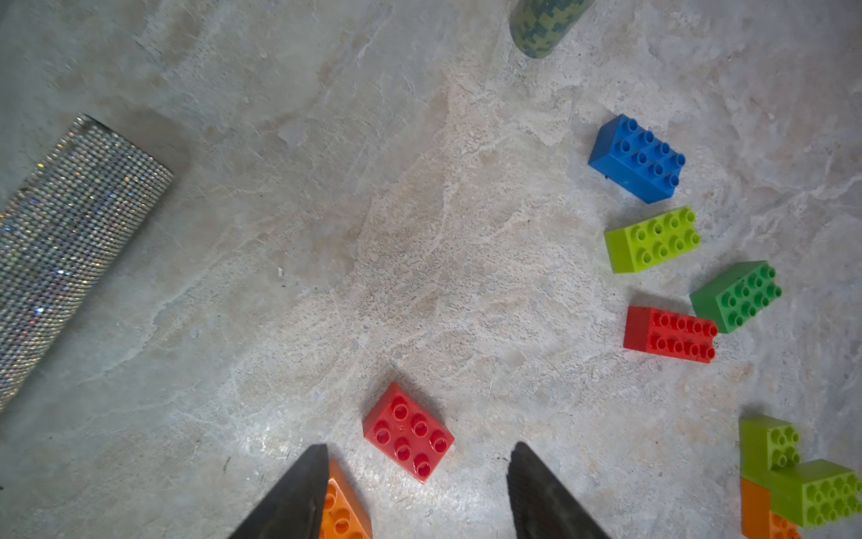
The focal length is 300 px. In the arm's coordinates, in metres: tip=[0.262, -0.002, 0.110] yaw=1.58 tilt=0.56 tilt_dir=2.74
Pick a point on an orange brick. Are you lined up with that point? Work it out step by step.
Orange brick: at (345, 519)
Going straight down, the gripper lands at: (381, 374)
Error right in the picture ≈ -0.022 m
Error up in the picture ≈ -0.070 m
Picture right, in the arm's axes = (cos(yaw), sin(yaw)) = (cos(1.58), sin(1.58)) = (-0.009, 1.000)
Picture up, in the arm's axes = (-sin(yaw), cos(yaw)) = (-1.000, -0.009)
Move = error right * picture right + error up * picture up = -0.022 * (-0.009, 1.000) + (-0.070) * (-1.000, -0.009) = (0.070, -0.021) m
Goal = tip + move = (0.262, -0.002) + (0.070, -0.021) = (0.332, -0.023) m
Distance to move = sqrt(0.070^2 + (-0.021)^2) = 0.073 m
Lined up (within 0.02 m)? 0.073 >= 0.02, so no
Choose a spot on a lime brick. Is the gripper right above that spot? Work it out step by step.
Lime brick: at (767, 435)
Going straight down, the gripper lands at: (381, 374)
Error right in the picture ≈ 0.306 m
Error up in the picture ≈ -0.060 m
Picture right, in the arm's axes = (cos(yaw), sin(yaw)) = (cos(1.58), sin(1.58)) = (-0.009, 1.000)
Picture up, in the arm's axes = (-sin(yaw), cos(yaw)) = (-1.000, -0.009)
Move = error right * picture right + error up * picture up = 0.306 * (-0.009, 1.000) + (-0.060) * (-1.000, -0.009) = (0.057, 0.307) m
Goal = tip + move = (0.262, -0.002) + (0.057, 0.307) = (0.319, 0.305) m
Distance to move = sqrt(0.057^2 + 0.307^2) = 0.312 m
Lined up (within 0.02 m)? 0.312 >= 0.02, so no
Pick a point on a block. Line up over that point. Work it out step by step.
Block: at (402, 429)
Going straight down, the gripper lands at: (381, 374)
Error right in the picture ≈ 0.011 m
Error up in the picture ≈ -0.026 m
Picture right, in the arm's axes = (cos(yaw), sin(yaw)) = (cos(1.58), sin(1.58)) = (-0.009, 1.000)
Picture up, in the arm's axes = (-sin(yaw), cos(yaw)) = (-1.000, -0.009)
Move = error right * picture right + error up * picture up = 0.011 * (-0.009, 1.000) + (-0.026) * (-1.000, -0.009) = (0.026, 0.011) m
Goal = tip + move = (0.262, -0.002) + (0.026, 0.011) = (0.288, 0.009) m
Distance to move = sqrt(0.026^2 + 0.011^2) = 0.028 m
Lined up already (within 0.02 m)? 0.028 >= 0.02, so no
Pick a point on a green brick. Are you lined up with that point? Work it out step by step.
Green brick: at (651, 242)
Going straight down, the gripper lands at: (381, 374)
Error right in the picture ≈ 0.193 m
Error up in the picture ≈ 0.080 m
Picture right, in the arm's axes = (cos(yaw), sin(yaw)) = (cos(1.58), sin(1.58)) = (-0.009, 1.000)
Picture up, in the arm's axes = (-sin(yaw), cos(yaw)) = (-1.000, -0.009)
Move = error right * picture right + error up * picture up = 0.193 * (-0.009, 1.000) + 0.080 * (-1.000, -0.009) = (-0.082, 0.192) m
Goal = tip + move = (0.262, -0.002) + (-0.082, 0.192) = (0.180, 0.190) m
Distance to move = sqrt((-0.082)^2 + 0.192^2) = 0.209 m
Lined up (within 0.02 m)? 0.209 >= 0.02, so no
